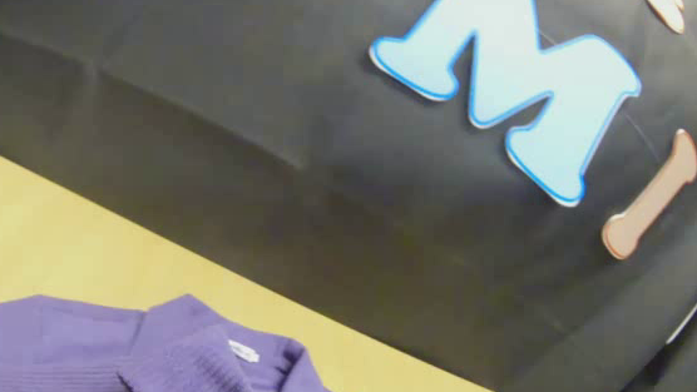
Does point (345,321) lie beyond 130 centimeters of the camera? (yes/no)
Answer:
No
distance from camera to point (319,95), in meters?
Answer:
Depth: 0.521 meters.
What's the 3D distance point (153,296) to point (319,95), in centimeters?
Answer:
36.1 centimeters
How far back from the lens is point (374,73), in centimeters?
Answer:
It's about 52.4 centimeters away.
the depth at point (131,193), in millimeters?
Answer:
Estimated at 516 millimeters.
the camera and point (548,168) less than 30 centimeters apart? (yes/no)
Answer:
No
